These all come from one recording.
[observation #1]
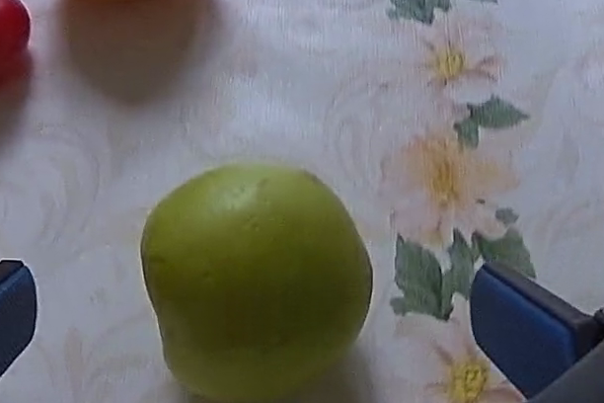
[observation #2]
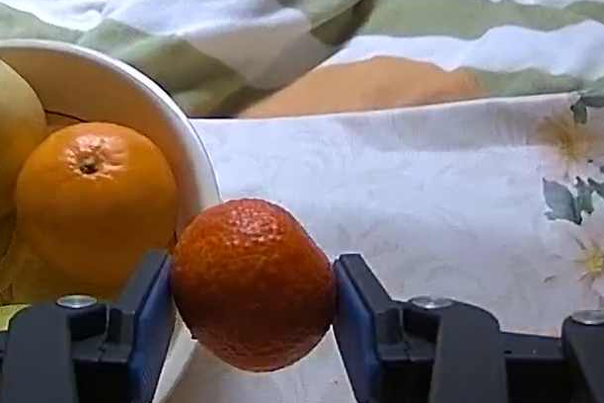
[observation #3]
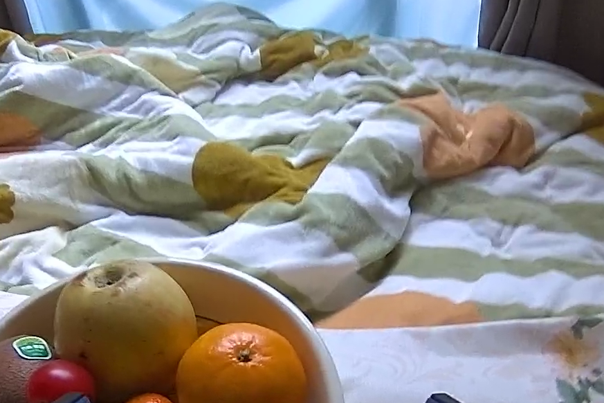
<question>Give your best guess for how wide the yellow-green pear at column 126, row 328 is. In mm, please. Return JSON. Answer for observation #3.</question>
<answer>{"answer_mm": 71}</answer>
